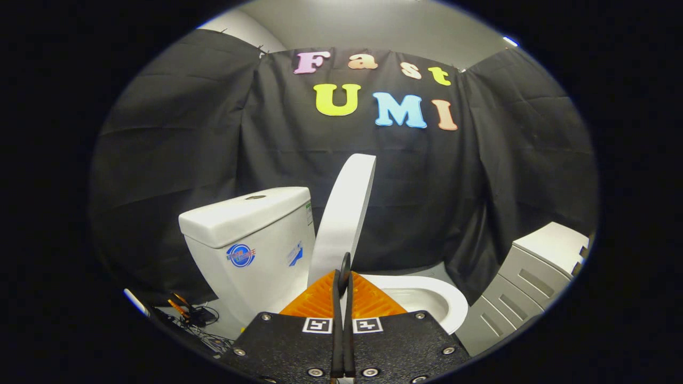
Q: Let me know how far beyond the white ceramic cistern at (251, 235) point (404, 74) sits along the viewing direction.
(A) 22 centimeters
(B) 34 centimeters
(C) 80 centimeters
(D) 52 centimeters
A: C
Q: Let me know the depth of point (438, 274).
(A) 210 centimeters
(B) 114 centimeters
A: B
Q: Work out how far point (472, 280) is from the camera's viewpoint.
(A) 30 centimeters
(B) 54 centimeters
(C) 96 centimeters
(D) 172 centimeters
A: C
